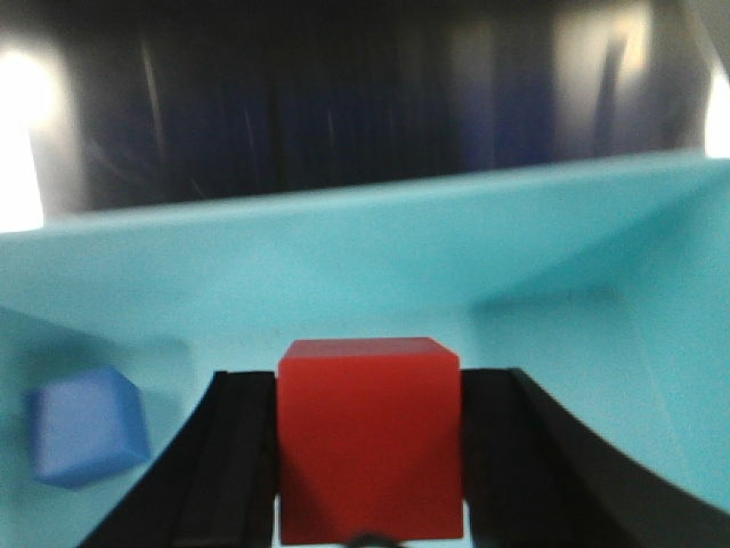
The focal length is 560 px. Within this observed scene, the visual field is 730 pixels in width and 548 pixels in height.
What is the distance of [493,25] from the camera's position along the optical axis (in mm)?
394

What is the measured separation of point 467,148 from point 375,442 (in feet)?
0.89

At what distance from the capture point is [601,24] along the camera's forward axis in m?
0.40

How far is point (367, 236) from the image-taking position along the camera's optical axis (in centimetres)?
22.7

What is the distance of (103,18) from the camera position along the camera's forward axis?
0.36 metres

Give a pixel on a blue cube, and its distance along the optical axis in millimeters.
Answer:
(86,426), 232 millimeters

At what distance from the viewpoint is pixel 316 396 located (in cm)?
10.1

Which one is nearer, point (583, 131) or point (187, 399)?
point (187, 399)

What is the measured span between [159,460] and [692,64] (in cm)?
42.4

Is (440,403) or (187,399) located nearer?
(440,403)

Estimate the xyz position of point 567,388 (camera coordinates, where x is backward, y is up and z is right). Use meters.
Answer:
(-0.286, -0.067, 0.101)

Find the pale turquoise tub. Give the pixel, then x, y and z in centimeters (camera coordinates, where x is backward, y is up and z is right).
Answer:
[342,263], at (-24.2, -0.3, -1.0)

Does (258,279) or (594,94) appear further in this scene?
(594,94)

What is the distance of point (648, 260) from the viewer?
0.911 ft

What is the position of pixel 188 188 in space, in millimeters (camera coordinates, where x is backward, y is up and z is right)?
(-317, 37, -100)

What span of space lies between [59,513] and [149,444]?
45 mm

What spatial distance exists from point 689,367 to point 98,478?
272 millimetres

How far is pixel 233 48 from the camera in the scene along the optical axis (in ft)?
1.19

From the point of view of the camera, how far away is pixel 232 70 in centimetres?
35.6

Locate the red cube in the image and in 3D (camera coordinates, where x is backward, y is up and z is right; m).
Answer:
(371, 441), at (-0.102, -0.034, 0.001)
